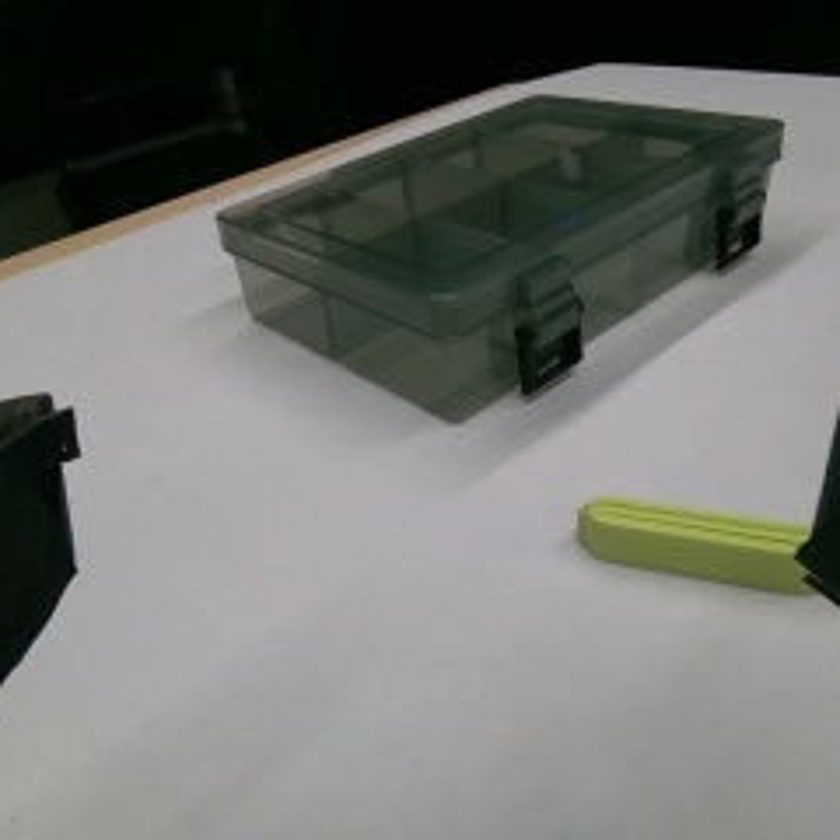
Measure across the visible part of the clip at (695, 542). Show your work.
Physical size ≈ 1.5 cm
Edge pixels: (691, 576), (700, 514)
Apparent size = √((700 - 691)² + (576 - 514)²) = 63 px
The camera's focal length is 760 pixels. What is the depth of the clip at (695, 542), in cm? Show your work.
Distance = focal length · physical size / apparent size = 760 · 1.5 / 63 = 18.1 cm
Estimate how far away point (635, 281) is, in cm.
27.6
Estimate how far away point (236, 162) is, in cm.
131.6
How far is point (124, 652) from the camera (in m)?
0.18
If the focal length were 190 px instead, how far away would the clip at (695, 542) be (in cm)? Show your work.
Distance = focal length · physical size / apparent size = 190 · 1.5 / 63 = 4.5 cm
